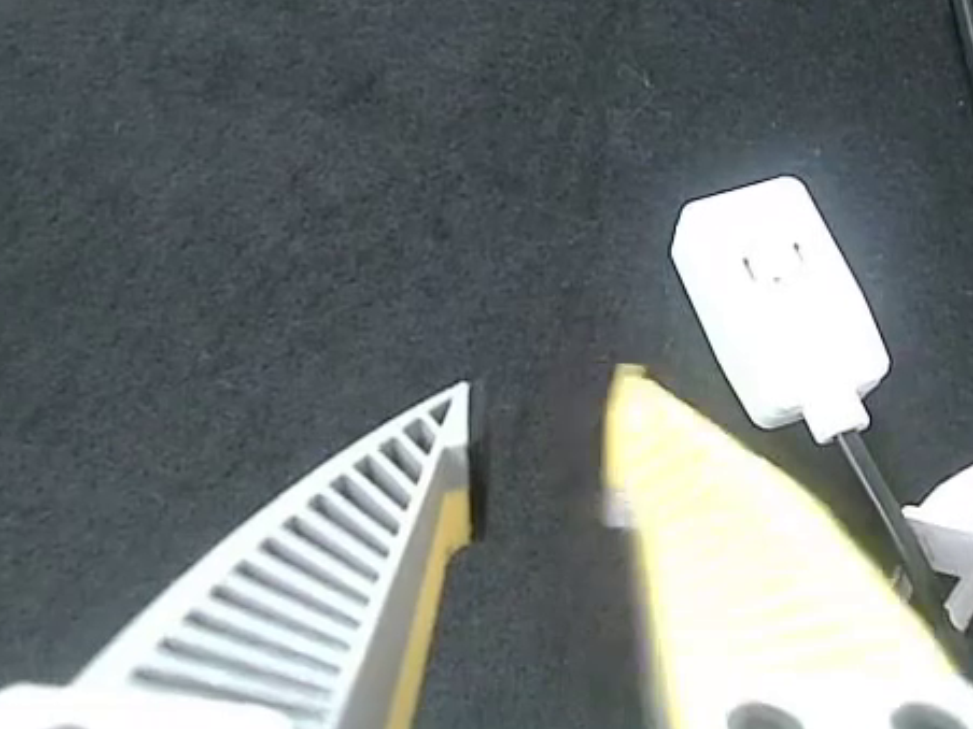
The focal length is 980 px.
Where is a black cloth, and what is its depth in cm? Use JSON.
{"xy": [308, 78], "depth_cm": 25.2}
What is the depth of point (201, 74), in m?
0.25
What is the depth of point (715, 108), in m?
0.25
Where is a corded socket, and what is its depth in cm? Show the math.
Pixel: (773, 291)
Edge pixels: (729, 192), (838, 433)
Size in the image = sqrt((838 - 729)**2 + (433 - 192)**2) = 265 px
Real size ~ 5.5 cm
Depth = focal length * real size / size in the image = 980 * 5.5 / 265 = 20.3 cm
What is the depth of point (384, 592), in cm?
9.0
